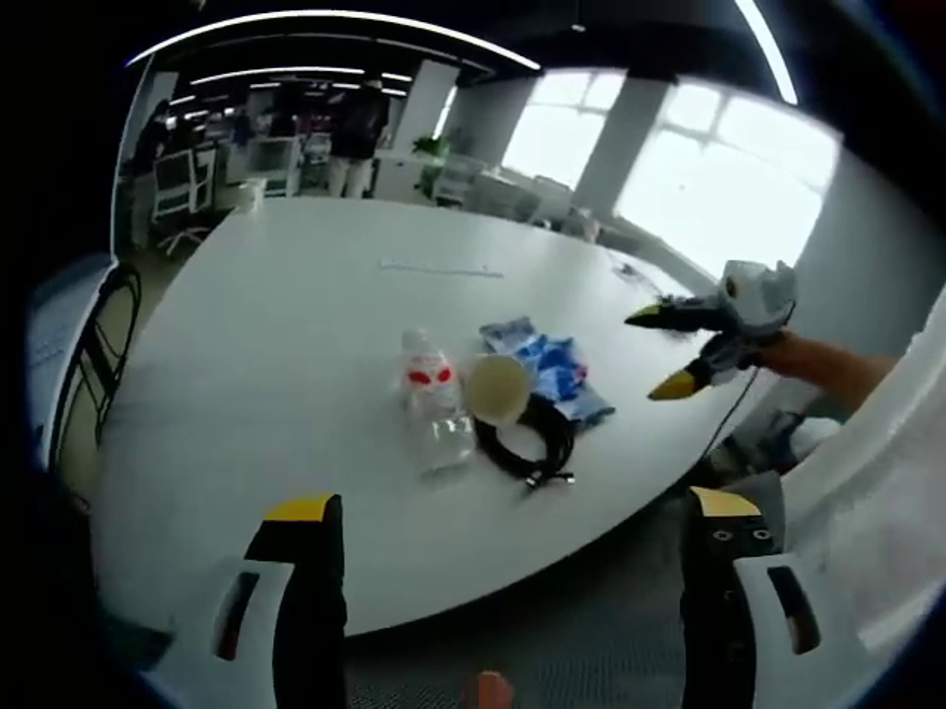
Query: What's the distance to the white paper cup from the camera position in centimetres?
Result: 31.3cm
Query: Depth of the blue plastic packet from the viewer in centimetres?
Result: 44.5cm
Query: What's the actual width across the white paper cup in centimetres?
Result: 7.2cm
Query: The large white round counter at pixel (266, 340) and the blue plastic packet at pixel (557, 372): distance in centimetres?
Result: 40.8cm
Query: How far apart are the red label at pixel (420, 377) and the white paper cup at pixel (500, 389) in real space, point to point in centimetres?
Result: 8.1cm
